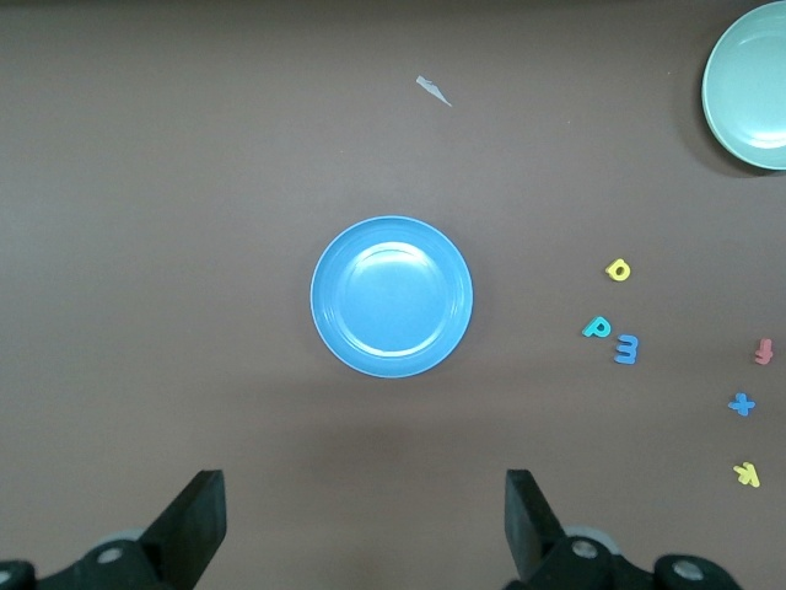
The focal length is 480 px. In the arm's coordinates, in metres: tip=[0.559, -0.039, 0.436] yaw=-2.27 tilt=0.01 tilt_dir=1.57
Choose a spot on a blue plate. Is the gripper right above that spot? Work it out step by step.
Blue plate: pixel (391, 283)
Where the gripper would land: (391, 317)
Gap right in the picture ≈ 0.001 m
Gap up in the picture ≈ 0.043 m
Picture right, in the arm's axes = (cos(yaw), sin(yaw)) = (cos(-2.27), sin(-2.27)) = (-0.644, -0.765)
Picture up, in the arm's axes = (-sin(yaw), cos(yaw)) = (0.765, -0.644)
Move = gap right × picture right + gap up × picture up = 0.001 × (-0.644, -0.765) + 0.043 × (0.765, -0.644) = (0.032, -0.028) m
Goal = tip + move = (0.559, -0.039) + (0.032, -0.028) = (0.591, -0.067) m
Length of the move = √(0.032² + (-0.028)²) = 0.043 m
Lined up (within 0.02 m)? 0.043 ≥ 0.02, so no
